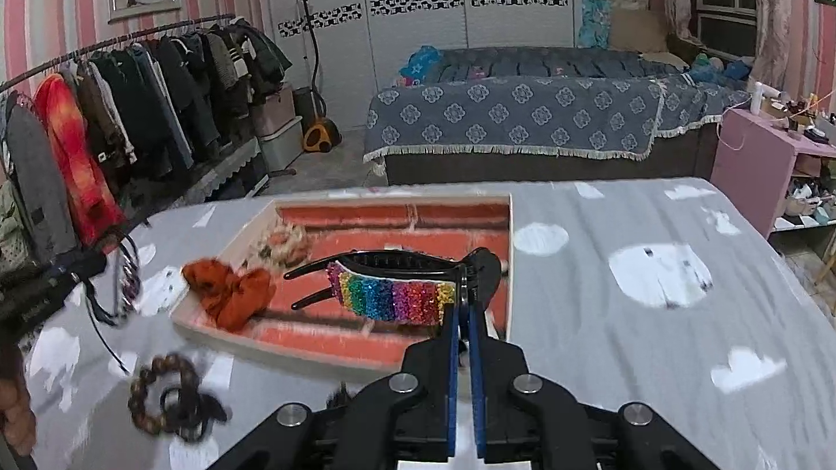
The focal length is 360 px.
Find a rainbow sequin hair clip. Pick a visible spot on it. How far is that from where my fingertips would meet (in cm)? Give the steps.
Where the fingertips would meet: pixel (460, 324), depth ≈ 12.9 cm
Rainbow sequin hair clip: pixel (408, 287), depth ≈ 13.2 cm
Forward = object depth - fingertip depth = 13.2 - 12.9 = 0.3 cm
Right of the fingertips ≈ -2.0 cm
Down from the fingertips ≈ -1.4 cm
Total distance = sqrt(forward^2 + right^2 + down^2) = sqrt(0.3^2 + (-2.0)^2 + (-1.4)^2) = 2.5 cm
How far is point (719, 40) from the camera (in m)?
2.11
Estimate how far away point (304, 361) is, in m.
0.23
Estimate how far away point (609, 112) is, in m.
1.36
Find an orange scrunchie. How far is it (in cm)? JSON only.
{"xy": [229, 297], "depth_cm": 29.1}
